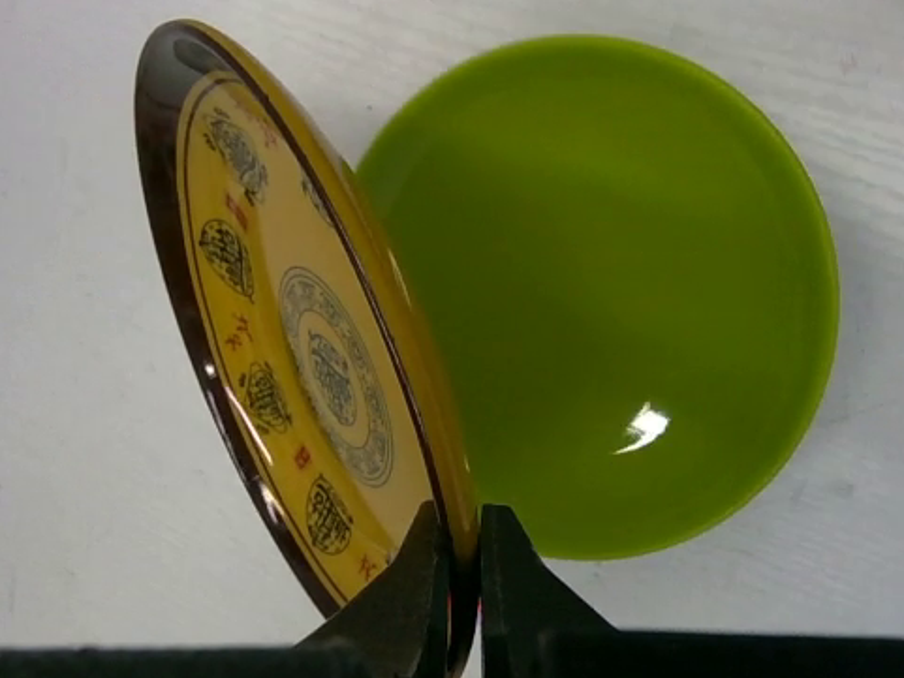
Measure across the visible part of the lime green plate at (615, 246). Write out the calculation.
Physical size ≈ 14.3 cm
Opposite edges: (533, 42), (716, 521)
Apparent size = √((716 - 533)² + (521 - 42)²) = 513 px
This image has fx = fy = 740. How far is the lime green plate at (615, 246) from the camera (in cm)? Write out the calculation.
Distance = focal length · physical size / apparent size = 740 · 14.3 / 513 = 20.6 cm
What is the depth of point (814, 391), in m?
0.199
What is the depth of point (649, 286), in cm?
21.6
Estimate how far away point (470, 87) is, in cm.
20.8
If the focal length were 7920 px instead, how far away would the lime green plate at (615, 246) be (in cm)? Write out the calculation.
Distance = focal length · physical size / apparent size = 7920 · 14.3 / 513 = 220.8 cm
